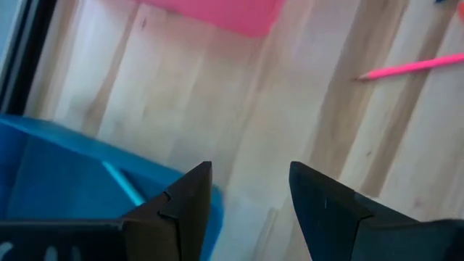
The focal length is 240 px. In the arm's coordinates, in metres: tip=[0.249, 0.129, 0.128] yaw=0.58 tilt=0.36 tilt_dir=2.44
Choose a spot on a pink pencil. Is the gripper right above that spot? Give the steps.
Pink pencil: pixel (445, 61)
Going straight down, the gripper lands at: (258, 150)
Error right in the picture ≈ 0.182 m
Error up in the picture ≈ 0.088 m
Picture right, in the arm's axes = (cos(yaw), sin(yaw)) = (cos(0.58), sin(0.58)) = (0.836, 0.548)
Picture up, in the arm's axes = (-sin(yaw), cos(yaw)) = (-0.548, 0.836)
Move = error right × picture right + error up × picture up = 0.182 × (0.836, 0.548) + 0.088 × (-0.548, 0.836) = (0.104, 0.173) m
New position = tip + move = (0.249, 0.129) + (0.104, 0.173) = (0.353, 0.302) m
Length of the move = √(0.104² + 0.173²) = 0.202 m
Lined up (within 0.02 m)? 0.202 ≥ 0.02, so no
